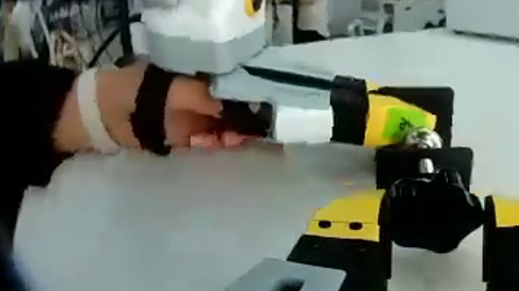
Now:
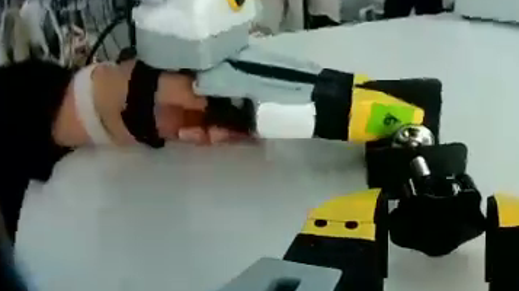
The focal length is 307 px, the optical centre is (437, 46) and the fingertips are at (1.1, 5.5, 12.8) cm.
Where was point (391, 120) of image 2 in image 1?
[406, 124]
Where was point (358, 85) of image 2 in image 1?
[372, 91]
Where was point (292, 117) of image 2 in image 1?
[312, 121]
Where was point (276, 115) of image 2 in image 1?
[296, 120]
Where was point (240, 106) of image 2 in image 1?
[256, 111]
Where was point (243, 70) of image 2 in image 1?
[257, 76]
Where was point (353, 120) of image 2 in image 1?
[370, 124]
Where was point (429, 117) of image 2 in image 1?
[442, 122]
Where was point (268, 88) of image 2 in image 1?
[284, 92]
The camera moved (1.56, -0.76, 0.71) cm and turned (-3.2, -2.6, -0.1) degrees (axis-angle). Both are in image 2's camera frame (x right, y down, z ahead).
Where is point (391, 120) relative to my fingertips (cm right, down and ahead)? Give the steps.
Same point in image 1: (406, 124)
Lens distortion: small
Corrected for the turn = (406, 124) rotated by (3.2, 2.6, 0.1) degrees = (420, 106)
Shift in x = 420 − 391 = 29 px
Pixels from centre = 420 − 437 = -17 px
Depth = (focal length × move right − pixels from centre × move ahead) ÷ shift = (307 × 1.56 − (-17) × 0.71) ÷ 29 = (478.92 − (-12.07)) ÷ 29 = 490.99 ÷ 29 = 16.9 cm
Right of the camera = (x − centre x) × depth ÷ focal length = (391 − 437) × 16.9 ÷ 307 = -2.5 cm
Down from the camera = (y − centre y) × depth ÷ focal length = (120 − 46) × 16.9 ÷ 307 = 4.1 cm
From the fingertips = (right, down, depth) − fingertips = (-2.5, 4.1, 16.9) − (1.1, 5.5, 12.8) = (-3.6, -1.4, 4.1) cm
Would the fingertips close on that exact spot? no
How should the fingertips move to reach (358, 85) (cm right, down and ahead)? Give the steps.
Same point in image 1: (372, 91)
Lens distortion: small
Corrected for the turn = (372, 91) rotated by (3.2, 2.6, 0.1) degrees = (387, 73)
Shift in x = 387 − 358 = 29 px
Pixels from centre = 387 − 437 = -50 px
Depth = (focal length × move right − pixels from centre × move ahead) ÷ shift = (307 × 1.56 − (-50) × 0.71) ÷ 29 = (478.92 − (-35.5)) ÷ 29 = 514.42 ÷ 29 = 17.7 cm
Right of the camera ≈ -4.7 cm
Down from the camera ≈ 2.3 cm
From the fingertips = (right, down, depth) − fingertips = (-4.7, 2.3, 17.7) − (1.1, 5.5, 12.8) = (-5.8, -3.2, 4.9) cm
Would the fingertips close on that exact spot? no
